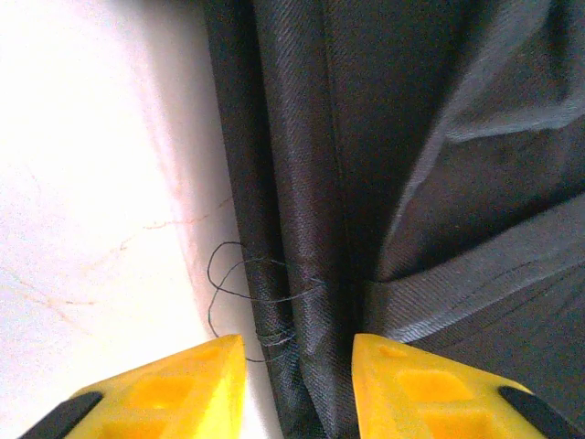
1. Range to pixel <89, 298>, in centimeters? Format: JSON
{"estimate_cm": 11.0}
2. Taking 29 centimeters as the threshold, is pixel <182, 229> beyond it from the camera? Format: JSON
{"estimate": false}
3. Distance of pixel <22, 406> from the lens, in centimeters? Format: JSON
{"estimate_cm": 10.1}
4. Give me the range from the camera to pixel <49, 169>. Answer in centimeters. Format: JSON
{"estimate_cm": 10.2}
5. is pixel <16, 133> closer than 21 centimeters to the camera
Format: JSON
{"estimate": true}
